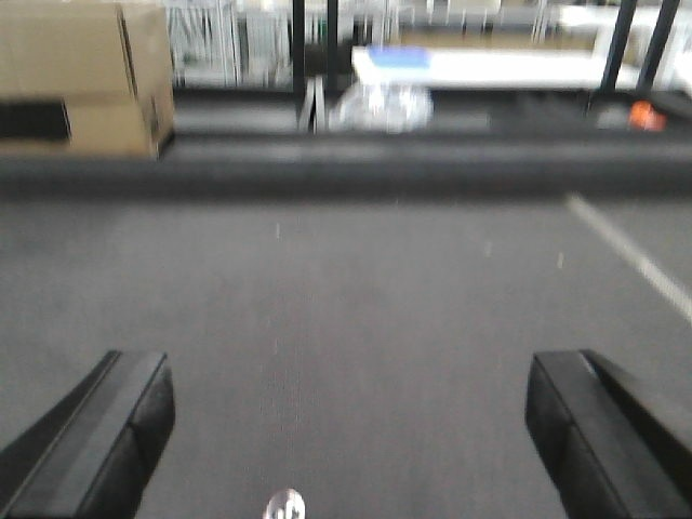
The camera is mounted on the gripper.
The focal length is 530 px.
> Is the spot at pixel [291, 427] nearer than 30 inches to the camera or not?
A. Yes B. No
A
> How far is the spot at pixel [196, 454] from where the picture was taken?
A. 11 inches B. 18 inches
B
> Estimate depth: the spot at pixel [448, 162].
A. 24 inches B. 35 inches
B
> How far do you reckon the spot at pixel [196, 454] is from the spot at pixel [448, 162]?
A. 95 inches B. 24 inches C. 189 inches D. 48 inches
B
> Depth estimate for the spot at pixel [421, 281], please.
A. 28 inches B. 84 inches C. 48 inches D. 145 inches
A
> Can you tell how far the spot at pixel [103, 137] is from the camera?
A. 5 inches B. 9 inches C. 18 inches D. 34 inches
D
